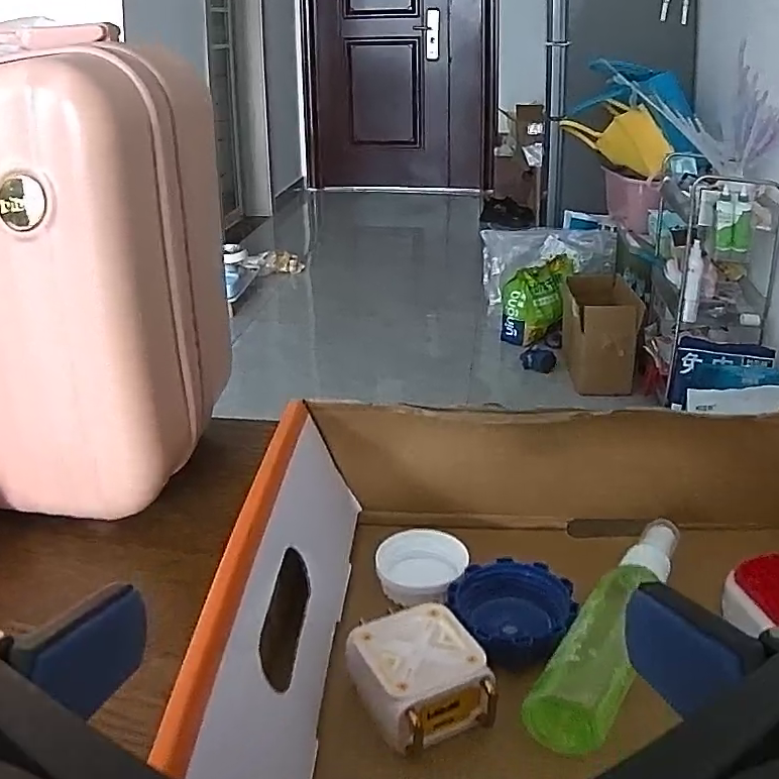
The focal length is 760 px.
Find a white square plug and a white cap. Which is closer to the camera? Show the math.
White square plug: at (421, 664), depth: about 25.4 cm
White cap: at (413, 563), depth: about 32.7 cm
Compare the depths: 25.4 < 32.7
Answer: white square plug
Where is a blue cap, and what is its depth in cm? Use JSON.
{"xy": [509, 609], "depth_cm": 29.8}
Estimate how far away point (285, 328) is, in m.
2.680
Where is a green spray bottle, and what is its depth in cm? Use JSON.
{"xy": [593, 659], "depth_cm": 25.9}
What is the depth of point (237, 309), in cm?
285.1
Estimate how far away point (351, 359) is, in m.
2.443
